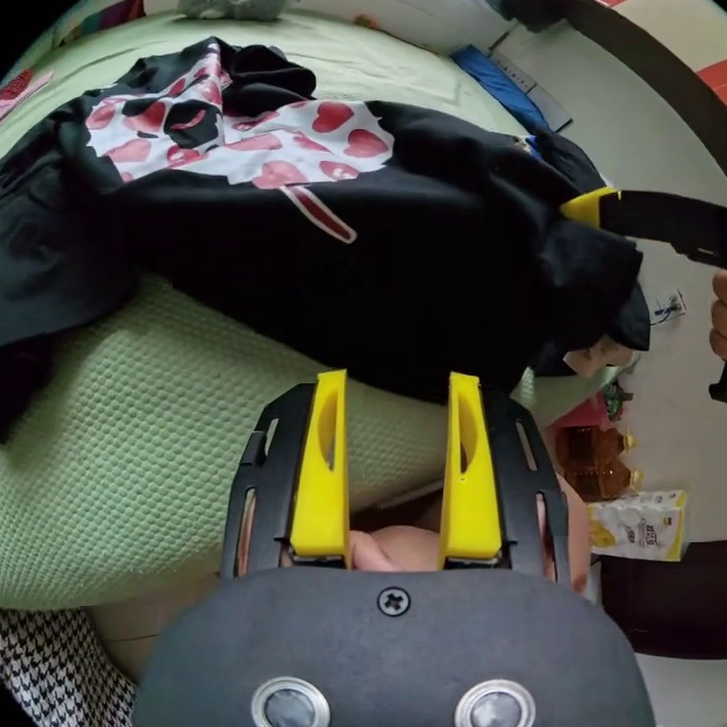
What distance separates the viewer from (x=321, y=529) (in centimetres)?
6.5

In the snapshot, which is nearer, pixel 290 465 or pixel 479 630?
pixel 479 630

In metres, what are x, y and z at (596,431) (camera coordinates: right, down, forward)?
(0.985, 0.272, 0.896)

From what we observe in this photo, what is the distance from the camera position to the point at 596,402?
804 mm

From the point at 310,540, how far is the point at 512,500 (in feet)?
0.19

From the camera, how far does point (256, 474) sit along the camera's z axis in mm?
79

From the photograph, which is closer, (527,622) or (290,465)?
(527,622)

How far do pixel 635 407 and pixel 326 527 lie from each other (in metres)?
1.38

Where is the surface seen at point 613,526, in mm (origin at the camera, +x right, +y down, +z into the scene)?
(1133, 734, 796)

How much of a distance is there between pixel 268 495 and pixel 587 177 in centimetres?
46.9

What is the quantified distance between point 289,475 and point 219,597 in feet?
0.13

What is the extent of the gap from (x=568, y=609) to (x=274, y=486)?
83mm

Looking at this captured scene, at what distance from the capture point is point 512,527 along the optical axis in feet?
0.19

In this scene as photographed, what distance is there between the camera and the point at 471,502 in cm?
6.7

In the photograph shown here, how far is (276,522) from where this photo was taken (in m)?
0.07

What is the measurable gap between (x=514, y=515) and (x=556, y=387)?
37.4 centimetres

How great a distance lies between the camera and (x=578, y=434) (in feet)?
3.21

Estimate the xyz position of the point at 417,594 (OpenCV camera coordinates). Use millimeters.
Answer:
(10, 46, 43)

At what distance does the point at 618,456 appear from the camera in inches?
32.84

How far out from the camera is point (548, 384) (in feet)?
1.08
